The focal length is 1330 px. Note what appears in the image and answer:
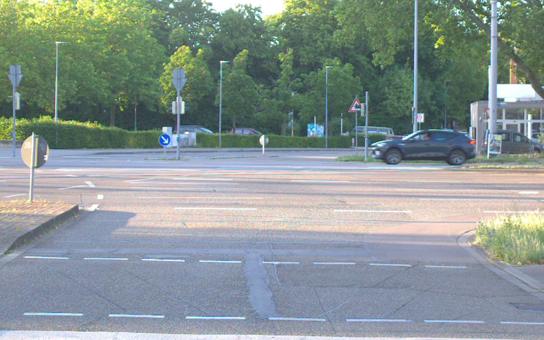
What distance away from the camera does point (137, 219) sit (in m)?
22.3

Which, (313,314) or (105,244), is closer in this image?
(313,314)

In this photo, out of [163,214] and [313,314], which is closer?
[313,314]

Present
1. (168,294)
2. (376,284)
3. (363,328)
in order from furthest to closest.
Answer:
1. (376,284)
2. (168,294)
3. (363,328)

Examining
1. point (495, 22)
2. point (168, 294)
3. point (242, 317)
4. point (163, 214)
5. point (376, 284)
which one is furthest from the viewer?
point (495, 22)

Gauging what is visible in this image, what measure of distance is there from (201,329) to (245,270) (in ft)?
14.4

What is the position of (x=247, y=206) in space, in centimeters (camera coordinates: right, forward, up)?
(-46, 2567, -70)

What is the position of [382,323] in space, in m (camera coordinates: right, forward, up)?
(0.95, 11.43, -1.31)

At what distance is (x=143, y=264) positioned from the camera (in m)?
15.4

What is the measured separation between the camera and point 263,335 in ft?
34.9

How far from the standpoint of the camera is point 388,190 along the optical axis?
3123 cm

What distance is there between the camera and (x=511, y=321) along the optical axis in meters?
11.8

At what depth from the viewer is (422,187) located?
1266 inches

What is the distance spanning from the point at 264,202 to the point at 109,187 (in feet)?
17.7

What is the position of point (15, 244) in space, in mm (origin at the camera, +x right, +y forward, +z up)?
(-3219, 16673, -922)

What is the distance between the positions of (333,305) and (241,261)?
366 cm

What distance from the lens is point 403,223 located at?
22.9 metres

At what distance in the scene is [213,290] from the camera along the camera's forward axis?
13265 mm

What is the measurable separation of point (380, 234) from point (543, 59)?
46113mm

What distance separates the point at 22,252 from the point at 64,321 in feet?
18.4

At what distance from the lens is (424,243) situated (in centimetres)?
1918

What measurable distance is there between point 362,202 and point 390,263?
11228 mm

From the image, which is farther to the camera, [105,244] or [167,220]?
[167,220]
